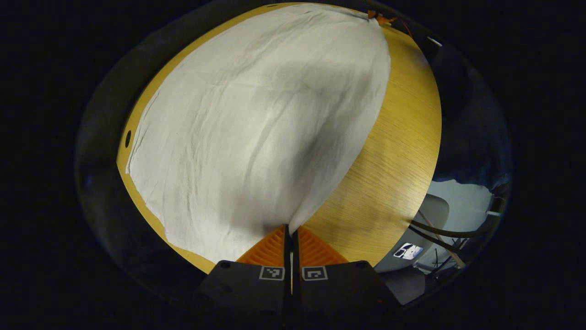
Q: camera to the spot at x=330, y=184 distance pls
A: It's 123mm away.
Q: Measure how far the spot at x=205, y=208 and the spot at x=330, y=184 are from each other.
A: About 141mm apart.
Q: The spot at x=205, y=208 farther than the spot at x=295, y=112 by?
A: It's 23mm deeper.
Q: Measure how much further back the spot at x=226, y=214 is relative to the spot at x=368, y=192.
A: By about 20mm.
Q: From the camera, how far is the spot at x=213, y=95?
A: Estimated at 136mm.
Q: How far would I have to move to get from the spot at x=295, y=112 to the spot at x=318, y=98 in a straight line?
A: I'd say 26mm.
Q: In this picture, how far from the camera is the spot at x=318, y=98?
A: The camera is 117mm from the spot at x=318, y=98.
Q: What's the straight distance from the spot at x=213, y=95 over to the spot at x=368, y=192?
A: About 206mm, straight-line.
